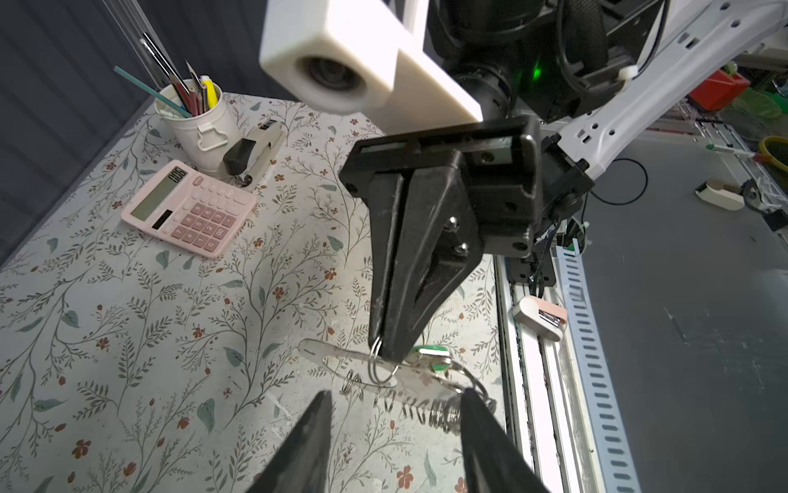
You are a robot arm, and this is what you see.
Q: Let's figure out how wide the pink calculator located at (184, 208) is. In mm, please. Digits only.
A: 152
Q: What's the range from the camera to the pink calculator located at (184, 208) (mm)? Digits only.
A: 427
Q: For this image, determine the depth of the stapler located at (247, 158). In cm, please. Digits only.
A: 45.5
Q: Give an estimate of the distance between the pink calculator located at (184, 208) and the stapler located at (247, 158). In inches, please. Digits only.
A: 4.6
